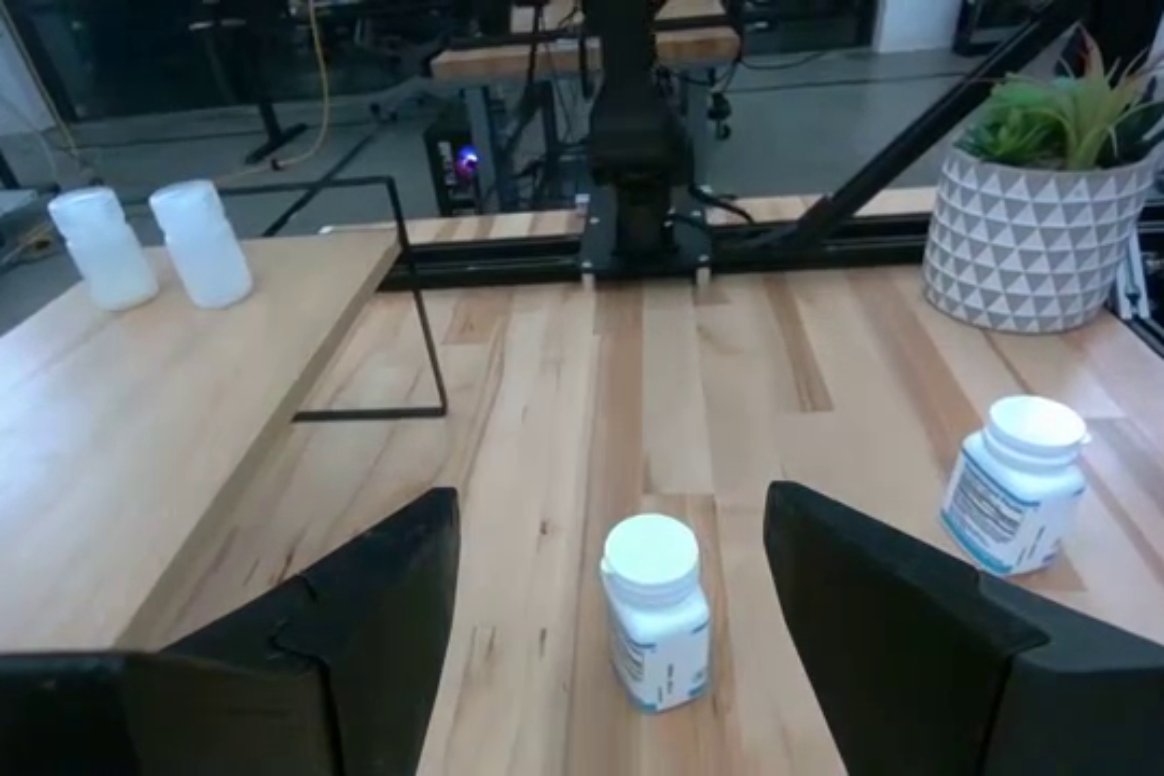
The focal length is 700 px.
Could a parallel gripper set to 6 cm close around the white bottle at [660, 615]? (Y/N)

Y

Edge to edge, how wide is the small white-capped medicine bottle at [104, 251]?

3.2 cm

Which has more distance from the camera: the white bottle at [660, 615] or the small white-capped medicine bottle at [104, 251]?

the small white-capped medicine bottle

